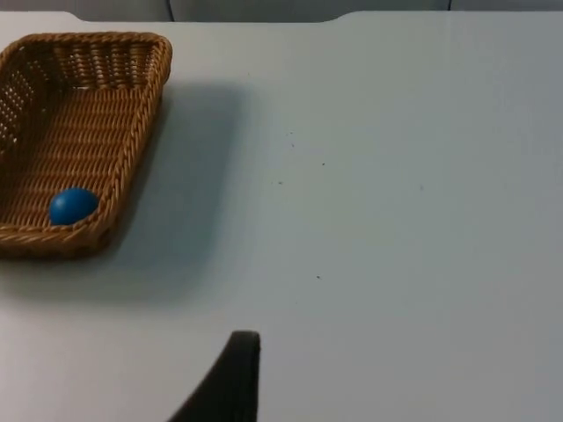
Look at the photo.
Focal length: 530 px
Determine whether the ball at (73,207) is positioned at a distance of less than 28 centimeters from the camera. Format: JSON
Answer:
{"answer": false}
Estimate the camera's range to pixel (46,115). [centimetres] Format: JSON
Answer:
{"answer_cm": 61.9}
Give me the depth of the basket at (150,98). [centimetres] Format: JSON
Answer:
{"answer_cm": 55.2}
Camera distance of pixel (241,322) in centimetres? Format: JSON
Answer:
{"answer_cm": 43.2}
